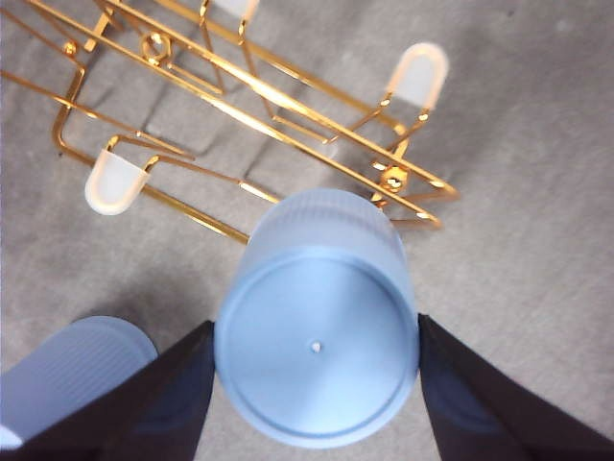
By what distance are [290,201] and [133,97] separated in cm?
21.8

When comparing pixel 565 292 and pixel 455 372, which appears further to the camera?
pixel 565 292

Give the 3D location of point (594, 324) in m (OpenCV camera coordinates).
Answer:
(0.210, 0.072, 0.327)

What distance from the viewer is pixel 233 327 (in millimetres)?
113

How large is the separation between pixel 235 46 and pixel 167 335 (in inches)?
8.45

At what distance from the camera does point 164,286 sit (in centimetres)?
31.7

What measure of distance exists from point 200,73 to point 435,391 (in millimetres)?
278

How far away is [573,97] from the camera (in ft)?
1.036

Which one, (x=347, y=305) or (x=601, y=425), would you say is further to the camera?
(x=601, y=425)

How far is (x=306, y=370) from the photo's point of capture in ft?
0.377

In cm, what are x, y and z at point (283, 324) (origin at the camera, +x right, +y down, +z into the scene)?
(-0.8, 2.5, 11.3)

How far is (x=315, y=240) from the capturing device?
11.1 centimetres

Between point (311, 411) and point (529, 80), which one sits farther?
point (529, 80)

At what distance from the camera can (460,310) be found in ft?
1.062

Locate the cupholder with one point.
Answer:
(289,96)

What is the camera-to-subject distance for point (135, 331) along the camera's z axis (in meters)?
0.313

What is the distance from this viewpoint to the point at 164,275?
1.039 feet
